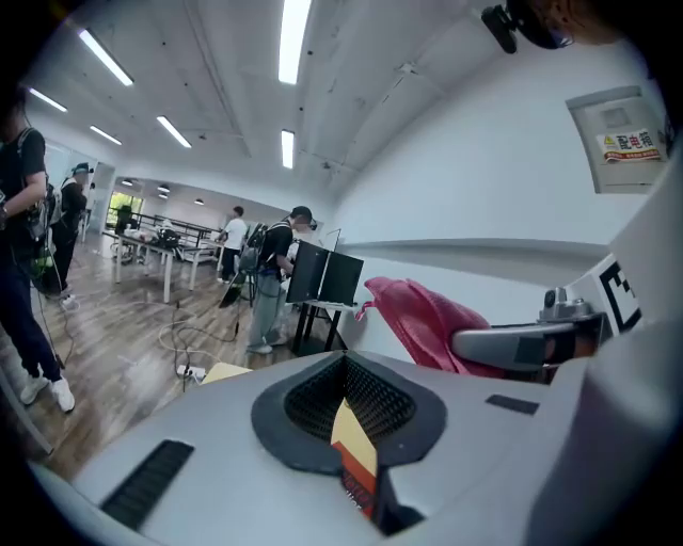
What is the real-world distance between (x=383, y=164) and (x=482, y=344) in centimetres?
259.0

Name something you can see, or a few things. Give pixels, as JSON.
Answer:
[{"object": "small label", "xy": [632, 143]}, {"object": "book", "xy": [358, 456]}]

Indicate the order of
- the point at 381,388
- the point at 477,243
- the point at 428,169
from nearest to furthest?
1. the point at 381,388
2. the point at 477,243
3. the point at 428,169

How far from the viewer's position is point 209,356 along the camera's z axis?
114.3cm

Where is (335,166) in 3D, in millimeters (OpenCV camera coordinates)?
(-144, -2250, 3099)

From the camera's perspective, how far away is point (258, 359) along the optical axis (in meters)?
1.389

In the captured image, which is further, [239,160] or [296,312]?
[239,160]

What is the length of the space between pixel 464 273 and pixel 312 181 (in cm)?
452.1

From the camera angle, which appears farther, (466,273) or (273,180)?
(273,180)

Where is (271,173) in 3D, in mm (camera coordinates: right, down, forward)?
(-1970, -2747, 3878)

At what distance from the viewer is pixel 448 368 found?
11.3 cm

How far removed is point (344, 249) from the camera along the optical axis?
3.016 meters

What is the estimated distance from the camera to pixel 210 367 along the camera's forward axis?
1039 mm

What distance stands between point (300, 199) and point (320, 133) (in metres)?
2.067

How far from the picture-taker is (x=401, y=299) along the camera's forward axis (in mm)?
160

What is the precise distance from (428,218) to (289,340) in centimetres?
203.4

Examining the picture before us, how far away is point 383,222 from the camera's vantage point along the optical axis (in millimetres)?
1735

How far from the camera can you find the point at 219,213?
4.130 m
